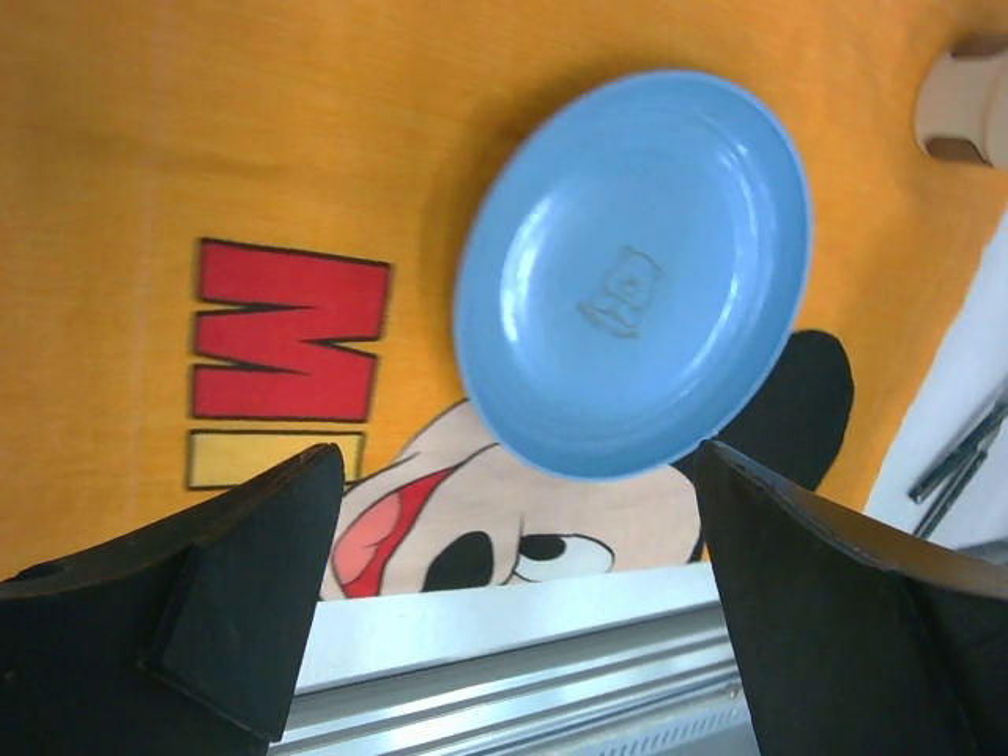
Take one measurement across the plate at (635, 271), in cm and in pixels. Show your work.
True size ~ 19.4 cm
Opposite edges: (565, 475), (699, 72)
Size in pixels = sqrt((699 - 565)**2 + (475 - 72)**2) = 425 px
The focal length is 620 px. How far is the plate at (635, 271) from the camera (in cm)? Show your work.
Depth = focal length * true size / size in pixels = 620 * 19.4 / 425 = 28.3 cm
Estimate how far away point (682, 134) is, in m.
0.281
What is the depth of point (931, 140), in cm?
35.8
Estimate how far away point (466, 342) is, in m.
0.270
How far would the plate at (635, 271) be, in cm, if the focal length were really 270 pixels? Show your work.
Depth = focal length * true size / size in pixels = 270 * 19.4 / 425 = 12.3 cm
